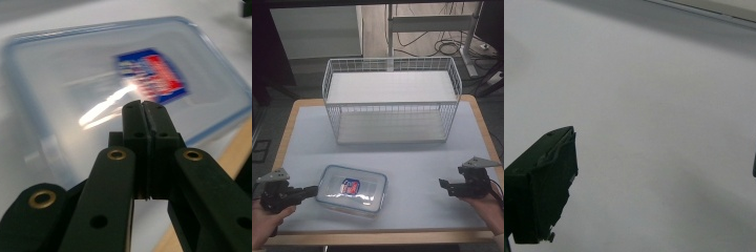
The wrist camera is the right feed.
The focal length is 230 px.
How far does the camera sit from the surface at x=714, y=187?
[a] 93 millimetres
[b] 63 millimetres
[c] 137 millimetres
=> [c]
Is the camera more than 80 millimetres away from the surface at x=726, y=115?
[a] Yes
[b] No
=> [a]
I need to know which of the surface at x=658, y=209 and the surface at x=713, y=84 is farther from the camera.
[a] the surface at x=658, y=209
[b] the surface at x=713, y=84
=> [b]
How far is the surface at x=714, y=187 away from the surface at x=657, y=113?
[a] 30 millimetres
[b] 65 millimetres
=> [b]
